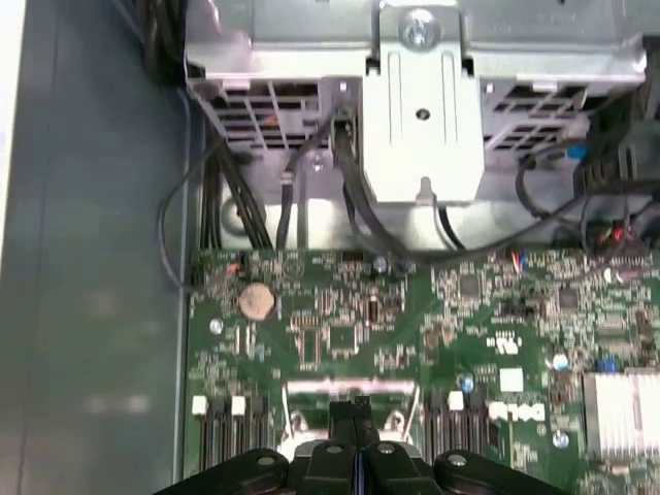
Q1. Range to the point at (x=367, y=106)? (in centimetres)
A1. 16.5 cm

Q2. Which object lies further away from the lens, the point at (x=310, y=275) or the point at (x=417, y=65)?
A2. the point at (x=310, y=275)

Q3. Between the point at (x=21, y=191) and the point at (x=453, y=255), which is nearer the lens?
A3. the point at (x=21, y=191)

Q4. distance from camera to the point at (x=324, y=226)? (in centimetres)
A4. 25.6 cm

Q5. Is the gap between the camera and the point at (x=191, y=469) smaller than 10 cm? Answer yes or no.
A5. no

